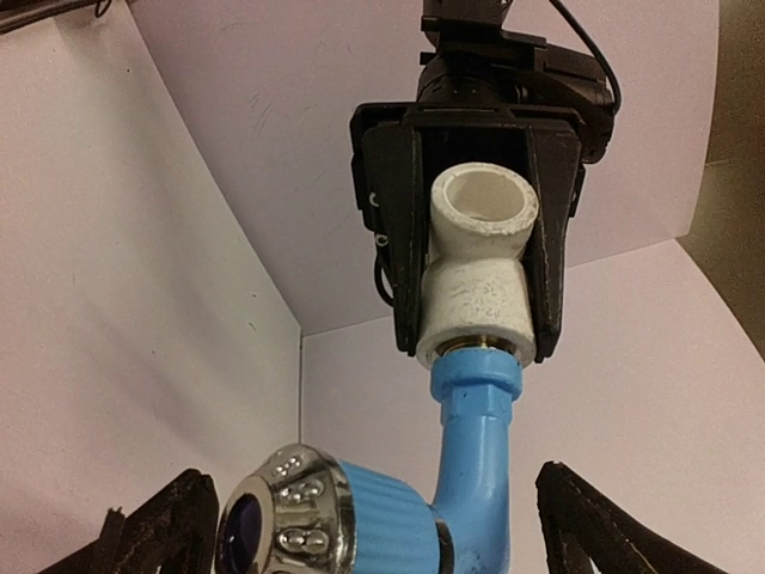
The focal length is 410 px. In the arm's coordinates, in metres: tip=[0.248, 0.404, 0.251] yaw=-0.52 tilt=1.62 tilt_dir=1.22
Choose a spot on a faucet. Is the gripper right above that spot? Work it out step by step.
Faucet: at (477, 465)
Where the gripper would land: (383, 493)
Offset right in the image ≈ -0.002 m
Offset up in the image ≈ 0.001 m
Image right, in the arm's axes = (cos(yaw), sin(yaw)) = (cos(-0.52), sin(-0.52)) = (0.868, -0.497)
Image up, in the arm's axes = (-sin(yaw), cos(yaw)) = (0.497, 0.868)
Move = offset right · image right + offset up · image up = -0.002 · (0.868, -0.497) + 0.001 · (0.497, 0.868) = (-0.001, 0.002) m
Goal = tip + move = (0.248, 0.404) + (-0.001, 0.002) = (0.247, 0.406) m
Distance to move = √((-0.001)² + 0.002²) = 0.002 m
Lined up (within 0.02 m)? 0.002 < 0.02, so yes
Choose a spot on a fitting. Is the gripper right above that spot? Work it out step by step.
Fitting: at (477, 287)
Where the gripper would land: (383, 493)
Offset right in the image ≈ -0.035 m, ignoring height (the point only appears right of the landing spot because of the viewpoint)
Offset up in the image ≈ 0.032 m
Image right, in the arm's axes = (cos(yaw), sin(yaw)) = (cos(-0.52), sin(-0.52)) = (0.868, -0.497)
Image up, in the arm's axes = (-sin(yaw), cos(yaw)) = (0.497, 0.868)
Move = offset right · image right + offset up · image up = -0.035 · (0.868, -0.497) + 0.032 · (0.497, 0.868) = (-0.014, 0.045) m
Goal = tip + move = (0.248, 0.404) + (-0.014, 0.045) = (0.234, 0.449) m
Distance to move = √((-0.014)² + 0.045²) = 0.047 m
Lined up (within 0.02 m)? 0.047 ≥ 0.02, so no
